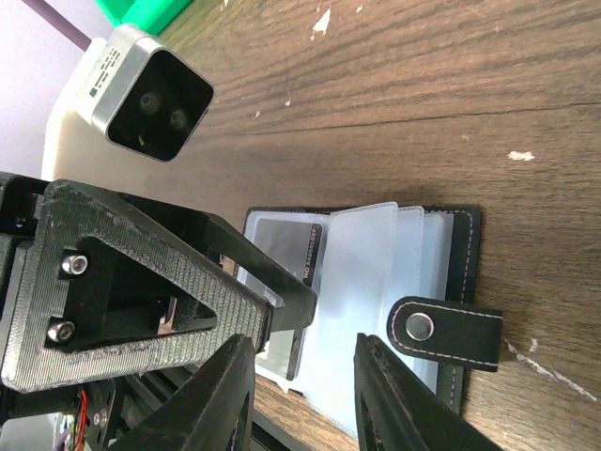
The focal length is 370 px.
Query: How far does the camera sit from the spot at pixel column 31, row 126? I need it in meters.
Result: That's 0.596 meters.
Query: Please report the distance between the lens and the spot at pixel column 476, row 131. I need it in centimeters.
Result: I'd say 16.3 centimeters.
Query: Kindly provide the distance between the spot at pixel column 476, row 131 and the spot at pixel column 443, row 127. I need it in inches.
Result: 0.6 inches or so.
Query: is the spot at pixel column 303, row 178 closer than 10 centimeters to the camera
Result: No
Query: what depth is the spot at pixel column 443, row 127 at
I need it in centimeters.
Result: That's 17.4 centimeters.
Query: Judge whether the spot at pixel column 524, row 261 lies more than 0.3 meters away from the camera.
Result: No
